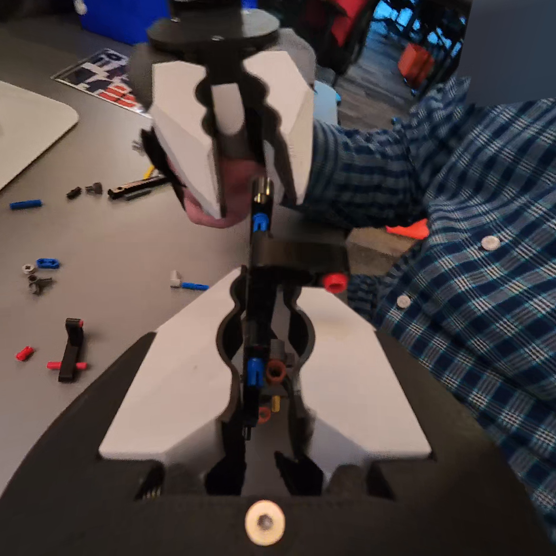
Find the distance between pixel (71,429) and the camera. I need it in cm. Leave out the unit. 6.3
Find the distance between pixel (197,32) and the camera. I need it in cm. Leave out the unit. 17.9
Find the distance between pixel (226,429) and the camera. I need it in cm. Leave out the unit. 6.8
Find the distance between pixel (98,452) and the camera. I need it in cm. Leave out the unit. 5.9
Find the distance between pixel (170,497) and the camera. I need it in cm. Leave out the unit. 5.1
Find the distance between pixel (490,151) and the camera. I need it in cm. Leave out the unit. 28.5
